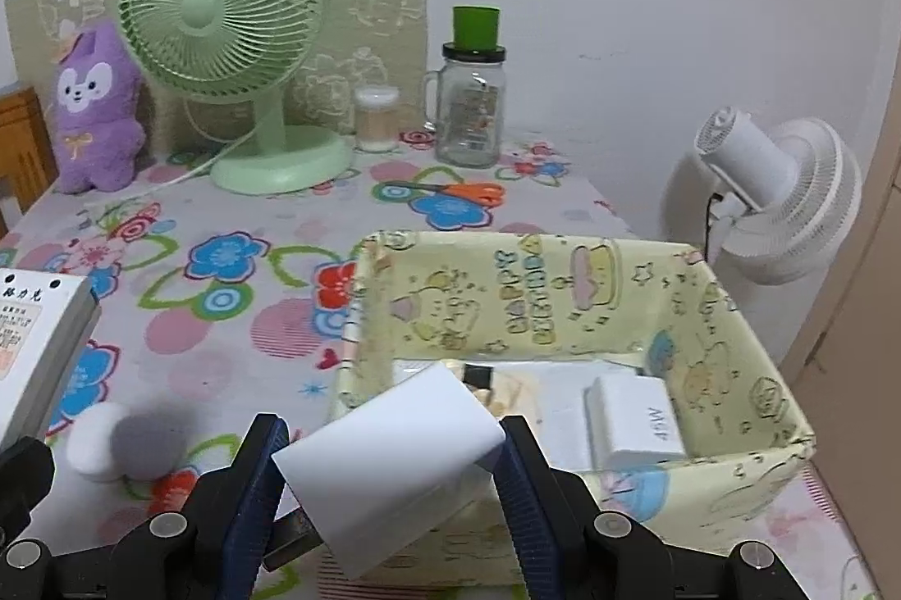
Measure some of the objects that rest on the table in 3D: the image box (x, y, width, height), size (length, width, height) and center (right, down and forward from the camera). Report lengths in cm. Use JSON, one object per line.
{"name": "white ball", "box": [66, 401, 63, 82], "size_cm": [4.8, 3.9, 1.9], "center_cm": [-20.3, 8.8, 23.5]}

